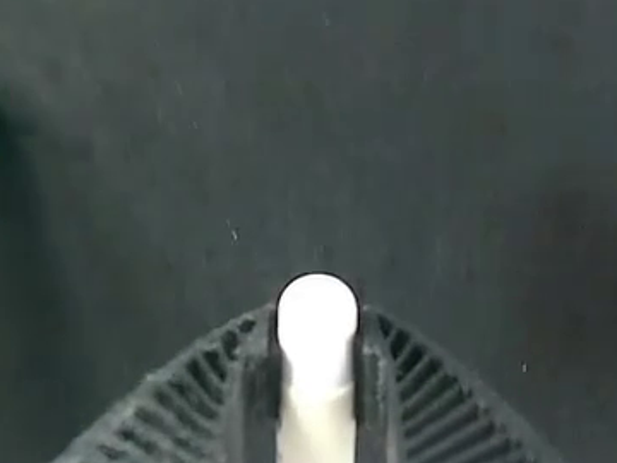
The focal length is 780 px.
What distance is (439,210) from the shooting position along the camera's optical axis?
22.0 cm

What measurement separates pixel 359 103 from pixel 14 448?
0.137 metres

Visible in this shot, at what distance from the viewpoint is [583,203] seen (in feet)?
0.705

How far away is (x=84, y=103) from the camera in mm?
240

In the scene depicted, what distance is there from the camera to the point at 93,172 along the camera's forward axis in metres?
0.236

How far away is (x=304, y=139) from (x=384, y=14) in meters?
0.046

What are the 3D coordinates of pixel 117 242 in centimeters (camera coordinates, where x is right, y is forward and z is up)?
(-5.6, 23.1, -0.3)

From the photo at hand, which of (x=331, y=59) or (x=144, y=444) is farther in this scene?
(x=331, y=59)

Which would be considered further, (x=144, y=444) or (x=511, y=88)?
(x=511, y=88)

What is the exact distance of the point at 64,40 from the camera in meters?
0.245

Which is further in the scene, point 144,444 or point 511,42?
point 511,42

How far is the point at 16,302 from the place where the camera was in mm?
232

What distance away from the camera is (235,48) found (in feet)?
0.778

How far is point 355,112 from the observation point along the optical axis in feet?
0.751

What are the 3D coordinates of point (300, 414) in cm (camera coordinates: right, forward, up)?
(-0.1, 12.6, -2.9)

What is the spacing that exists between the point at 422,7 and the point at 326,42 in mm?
31

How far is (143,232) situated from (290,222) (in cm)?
4.3
